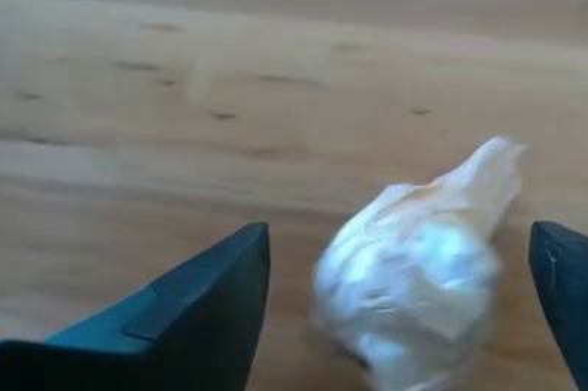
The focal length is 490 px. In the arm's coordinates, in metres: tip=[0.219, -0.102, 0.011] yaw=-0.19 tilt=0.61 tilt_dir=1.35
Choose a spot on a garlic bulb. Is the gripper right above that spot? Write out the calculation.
Garlic bulb: at (408, 263)
Where the gripper would land: (410, 242)
Error right in the picture ≈ -0.001 m
Error up in the picture ≈ -0.004 m
Picture right, in the arm's axes = (cos(yaw), sin(yaw)) = (cos(-0.19), sin(-0.19)) = (0.982, -0.189)
Picture up, in the arm's axes = (-sin(yaw), cos(yaw)) = (0.189, 0.982)
Move = error right · picture right + error up · picture up = -0.001 · (0.982, -0.189) + (-0.004) · (0.189, 0.982) = (-0.002, -0.004) m
New position = tip + move = (0.219, -0.102) + (-0.002, -0.004) = (0.217, -0.106) m
Distance to move = √((-0.002)² + (-0.004)²) = 0.004 m
Lined up (within 0.02 m)? 0.004 < 0.02, so yes
